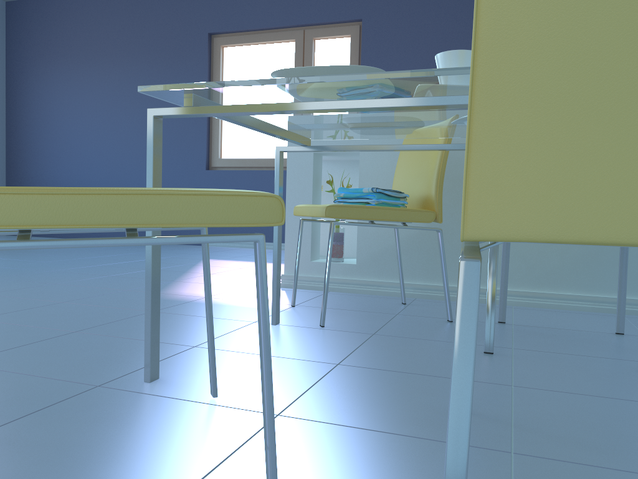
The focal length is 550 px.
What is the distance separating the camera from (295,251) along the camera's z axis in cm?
254

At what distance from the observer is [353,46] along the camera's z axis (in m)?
4.71

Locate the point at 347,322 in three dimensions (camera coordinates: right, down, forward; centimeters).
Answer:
(9, 27, 179)

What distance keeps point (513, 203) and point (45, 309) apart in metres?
1.74

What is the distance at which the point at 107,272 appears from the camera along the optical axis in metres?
2.97

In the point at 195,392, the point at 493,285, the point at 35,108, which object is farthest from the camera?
the point at 35,108

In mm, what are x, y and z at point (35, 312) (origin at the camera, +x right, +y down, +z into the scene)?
(-932, 241, 1815)

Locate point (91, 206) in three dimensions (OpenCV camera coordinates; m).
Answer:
(-0.25, -0.04, 0.60)

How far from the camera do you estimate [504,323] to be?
1848 mm

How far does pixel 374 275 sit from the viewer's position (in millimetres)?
2421

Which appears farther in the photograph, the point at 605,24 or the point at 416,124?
the point at 416,124

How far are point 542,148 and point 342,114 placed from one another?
0.73 metres

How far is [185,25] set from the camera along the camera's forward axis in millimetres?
5192

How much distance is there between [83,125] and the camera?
222 inches

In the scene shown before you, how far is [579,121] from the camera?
1.80ft

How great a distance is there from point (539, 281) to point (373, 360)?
3.75ft

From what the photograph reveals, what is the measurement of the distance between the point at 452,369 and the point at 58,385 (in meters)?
0.84

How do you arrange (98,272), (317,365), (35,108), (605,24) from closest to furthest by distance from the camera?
(605,24), (317,365), (98,272), (35,108)

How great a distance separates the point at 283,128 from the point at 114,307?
0.95m

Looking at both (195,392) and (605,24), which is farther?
(195,392)

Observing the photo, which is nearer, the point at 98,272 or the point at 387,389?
the point at 387,389

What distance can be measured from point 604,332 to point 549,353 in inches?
16.3

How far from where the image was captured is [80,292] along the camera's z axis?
2.27m
